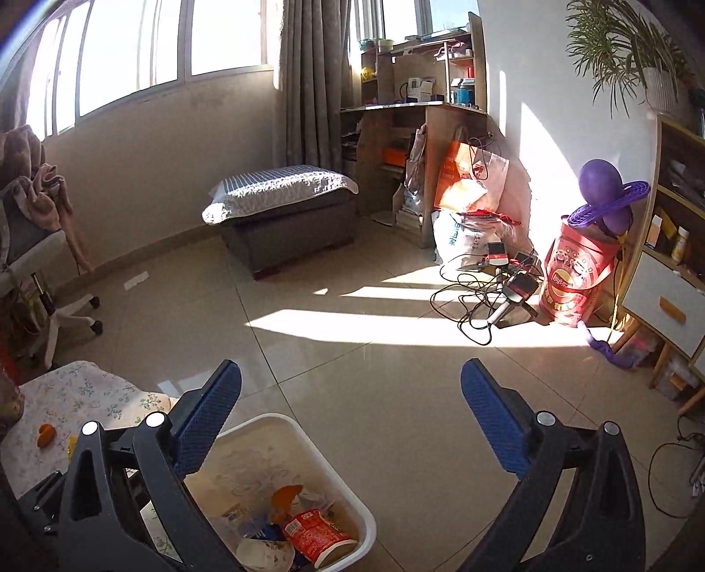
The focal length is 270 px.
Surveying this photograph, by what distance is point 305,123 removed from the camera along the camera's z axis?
1.403 metres

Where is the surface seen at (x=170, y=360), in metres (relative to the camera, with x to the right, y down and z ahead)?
(-0.594, 0.238, 0.722)

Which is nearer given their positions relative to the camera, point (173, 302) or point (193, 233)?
point (173, 302)

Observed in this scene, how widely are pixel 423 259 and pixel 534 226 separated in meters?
0.550

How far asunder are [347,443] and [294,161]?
152.3cm

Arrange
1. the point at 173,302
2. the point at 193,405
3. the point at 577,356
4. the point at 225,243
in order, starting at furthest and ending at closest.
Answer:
the point at 225,243 → the point at 173,302 → the point at 577,356 → the point at 193,405

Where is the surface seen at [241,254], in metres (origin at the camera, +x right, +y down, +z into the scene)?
(-0.498, -0.148, 1.147)

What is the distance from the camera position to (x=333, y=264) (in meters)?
1.197

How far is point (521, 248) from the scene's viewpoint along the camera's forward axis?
3.413 feet

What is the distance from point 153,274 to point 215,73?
127.4 centimetres

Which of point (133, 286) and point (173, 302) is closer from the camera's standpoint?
point (173, 302)

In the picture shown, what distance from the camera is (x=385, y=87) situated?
1.474 metres

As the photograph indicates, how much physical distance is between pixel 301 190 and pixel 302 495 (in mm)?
1012

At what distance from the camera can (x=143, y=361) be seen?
70.7 centimetres

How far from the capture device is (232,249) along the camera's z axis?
125.7 centimetres

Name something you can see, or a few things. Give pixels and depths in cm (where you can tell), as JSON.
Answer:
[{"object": "peel", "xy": [284, 496], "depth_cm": 33.7}, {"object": "bin", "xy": [348, 505]}]

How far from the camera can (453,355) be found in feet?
2.376

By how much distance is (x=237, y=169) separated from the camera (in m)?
1.516
